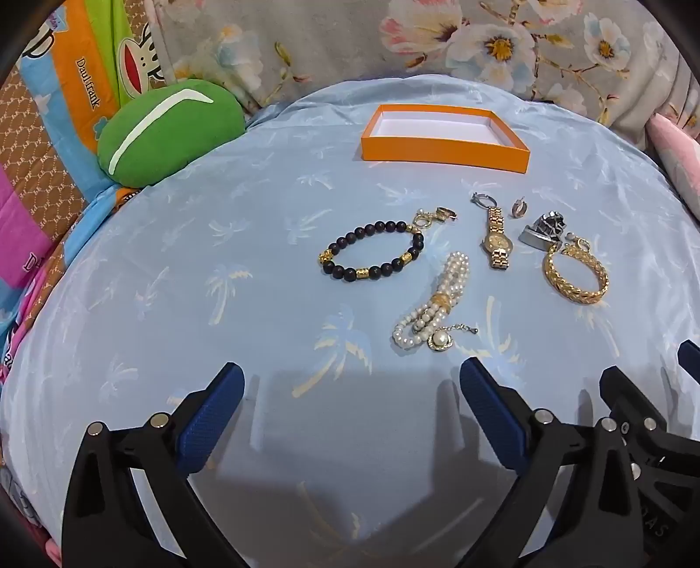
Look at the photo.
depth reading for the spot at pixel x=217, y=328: 159 millimetres
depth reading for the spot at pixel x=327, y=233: 211 millimetres
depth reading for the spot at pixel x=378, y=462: 99 millimetres
